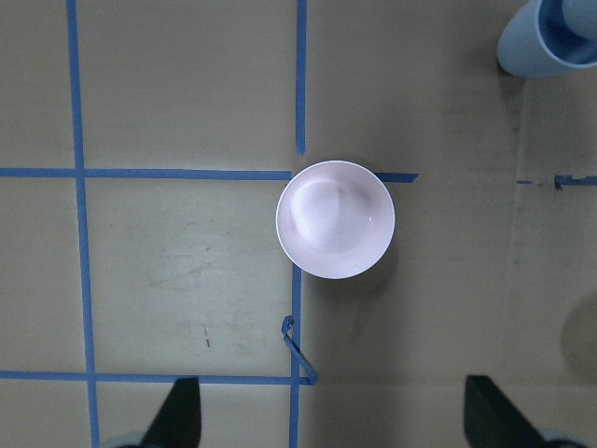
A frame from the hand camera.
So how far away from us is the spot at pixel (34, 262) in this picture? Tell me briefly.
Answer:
19.1 inches or so.
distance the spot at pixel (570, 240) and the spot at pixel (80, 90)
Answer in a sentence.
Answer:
I'd say 21.9 inches.
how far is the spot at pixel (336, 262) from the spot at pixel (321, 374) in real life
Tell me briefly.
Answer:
About 5.6 inches apart.
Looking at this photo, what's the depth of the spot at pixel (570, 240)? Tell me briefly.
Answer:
Depth: 18.8 inches.
